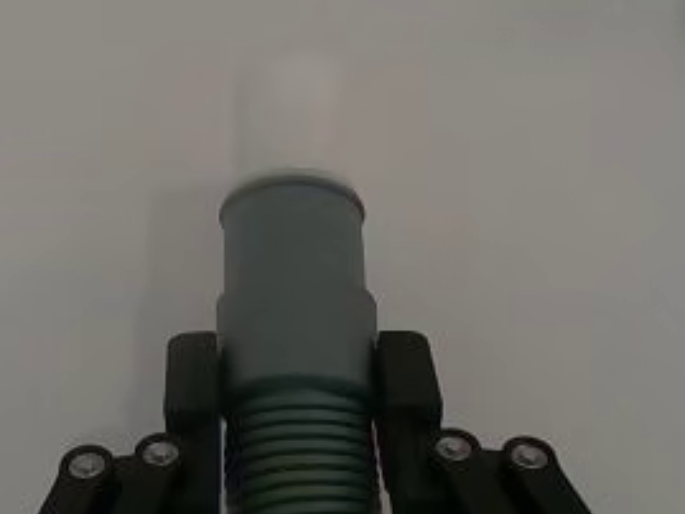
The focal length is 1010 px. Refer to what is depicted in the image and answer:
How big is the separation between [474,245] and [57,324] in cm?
7.4

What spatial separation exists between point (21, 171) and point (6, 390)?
46 millimetres

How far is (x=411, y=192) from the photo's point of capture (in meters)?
0.187

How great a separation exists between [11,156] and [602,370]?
11.3 centimetres

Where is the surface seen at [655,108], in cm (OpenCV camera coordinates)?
(6.2, -3.0, 20.3)

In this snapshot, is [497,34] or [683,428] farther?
[497,34]

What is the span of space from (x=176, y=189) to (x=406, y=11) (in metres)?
0.067

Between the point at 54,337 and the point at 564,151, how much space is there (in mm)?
101

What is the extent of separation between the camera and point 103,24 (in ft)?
0.679

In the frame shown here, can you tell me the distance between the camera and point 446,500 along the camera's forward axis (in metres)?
0.138

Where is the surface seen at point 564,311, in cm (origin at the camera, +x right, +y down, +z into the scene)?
(3.8, 0.9, 17.5)

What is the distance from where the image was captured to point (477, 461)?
0.140m

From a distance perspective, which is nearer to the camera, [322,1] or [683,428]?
[683,428]

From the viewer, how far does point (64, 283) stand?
0.559 feet

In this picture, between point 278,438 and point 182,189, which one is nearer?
point 278,438

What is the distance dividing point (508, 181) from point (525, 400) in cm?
4.5

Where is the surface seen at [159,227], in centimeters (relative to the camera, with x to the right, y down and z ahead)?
(-3.3, -0.5, 17.8)

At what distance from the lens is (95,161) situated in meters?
0.186

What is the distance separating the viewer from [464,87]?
0.203m

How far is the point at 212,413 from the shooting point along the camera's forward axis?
0.142 metres

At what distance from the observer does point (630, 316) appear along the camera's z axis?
17.5 cm
